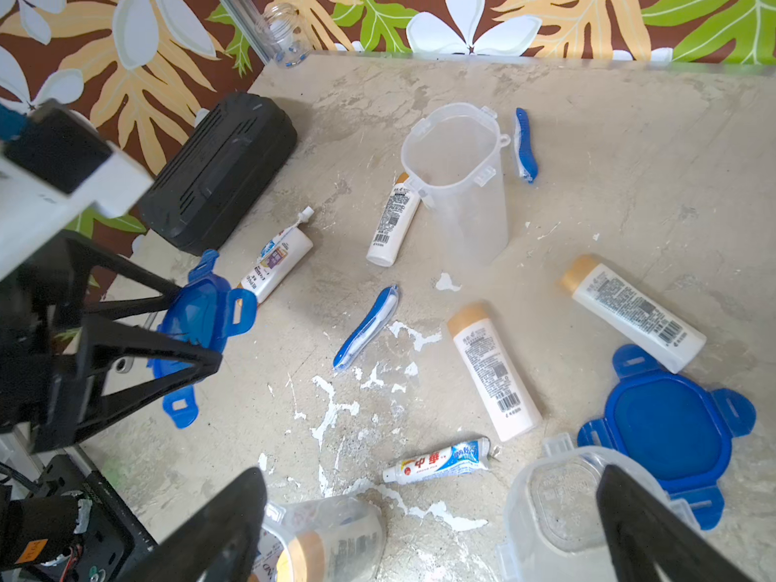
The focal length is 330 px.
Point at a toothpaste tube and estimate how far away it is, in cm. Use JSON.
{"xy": [462, 459], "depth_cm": 29.9}
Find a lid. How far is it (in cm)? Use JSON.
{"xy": [670, 423], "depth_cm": 26.8}
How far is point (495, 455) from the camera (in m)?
0.304
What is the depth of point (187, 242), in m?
0.473
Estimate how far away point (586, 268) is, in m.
0.315
